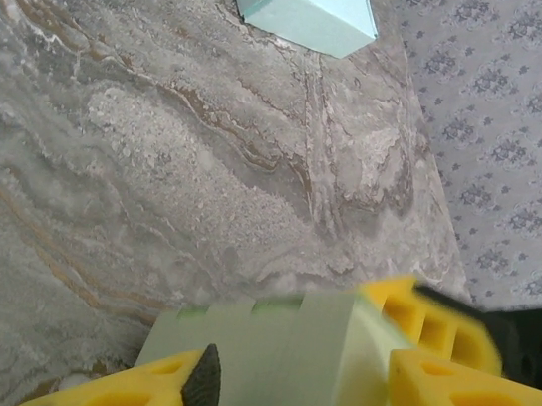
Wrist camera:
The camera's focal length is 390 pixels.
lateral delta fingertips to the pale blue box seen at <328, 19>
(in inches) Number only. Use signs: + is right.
+0.8
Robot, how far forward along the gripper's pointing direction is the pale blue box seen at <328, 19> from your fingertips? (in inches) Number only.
10.5
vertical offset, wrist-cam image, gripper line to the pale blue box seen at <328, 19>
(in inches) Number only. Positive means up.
+3.4
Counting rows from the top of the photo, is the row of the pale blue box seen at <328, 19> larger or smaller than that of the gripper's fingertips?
smaller
